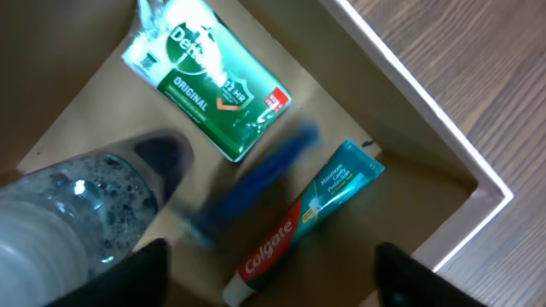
(1) quick check: the green Dettol soap packet left or right of the tool tip
Format: JSON
Solution: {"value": "left"}
(2) Am I, at my fingertips, closer than 3.1 inches to the Colgate toothpaste tube? Format: JSON
Solution: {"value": false}
(3) you need to point at the green Dettol soap packet - up or down in your camera picture? Format: JSON
Solution: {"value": "up"}
(4) How far am I from the dark cap, measured at the fingertips in inches? Format: JSON
Solution: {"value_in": 3.2}
(5) How far past the fingertips, in the pointing direction, is the green Dettol soap packet in inches? Format: JSON
Solution: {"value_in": 3.4}
